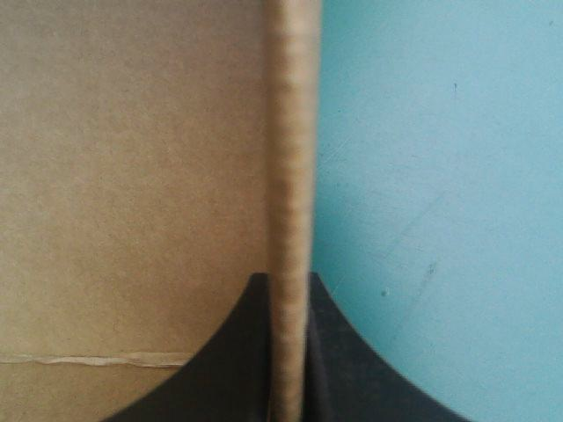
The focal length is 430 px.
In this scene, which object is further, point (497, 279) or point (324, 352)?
point (497, 279)

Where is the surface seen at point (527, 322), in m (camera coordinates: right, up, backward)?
(0.168, -0.090, -0.298)

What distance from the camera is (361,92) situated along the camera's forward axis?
0.352 meters

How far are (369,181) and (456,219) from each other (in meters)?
0.068

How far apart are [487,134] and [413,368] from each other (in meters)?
0.179

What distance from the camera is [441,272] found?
1.031ft

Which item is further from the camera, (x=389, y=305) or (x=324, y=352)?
(x=389, y=305)

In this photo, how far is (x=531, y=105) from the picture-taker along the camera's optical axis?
32.6cm

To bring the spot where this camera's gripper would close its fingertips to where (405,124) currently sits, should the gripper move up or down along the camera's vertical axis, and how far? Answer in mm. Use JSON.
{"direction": "up", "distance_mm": 84}

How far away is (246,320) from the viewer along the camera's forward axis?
0.091 meters

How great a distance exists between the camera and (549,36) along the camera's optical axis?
0.333 meters

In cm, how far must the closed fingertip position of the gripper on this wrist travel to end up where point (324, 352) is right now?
4.3

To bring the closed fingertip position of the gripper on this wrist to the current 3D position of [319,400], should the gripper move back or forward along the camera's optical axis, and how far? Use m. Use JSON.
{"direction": "back", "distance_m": 0.058}

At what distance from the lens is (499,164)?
322mm

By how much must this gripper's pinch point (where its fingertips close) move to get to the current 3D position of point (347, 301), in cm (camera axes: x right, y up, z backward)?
(4.8, -5.0, -20.0)

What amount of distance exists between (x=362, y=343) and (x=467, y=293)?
0.258 m

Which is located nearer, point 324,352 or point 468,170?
point 324,352

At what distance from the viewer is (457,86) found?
1.111 feet

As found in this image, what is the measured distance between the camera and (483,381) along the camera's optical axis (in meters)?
0.296

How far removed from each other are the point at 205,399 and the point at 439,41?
34.9 centimetres

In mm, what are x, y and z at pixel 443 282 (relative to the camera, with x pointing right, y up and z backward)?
(117, -66, -313)

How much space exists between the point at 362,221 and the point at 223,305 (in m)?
0.168

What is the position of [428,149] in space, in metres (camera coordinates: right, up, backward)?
(0.113, 0.032, -0.333)

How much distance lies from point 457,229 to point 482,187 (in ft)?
0.117

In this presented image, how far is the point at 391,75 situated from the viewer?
35.0 cm
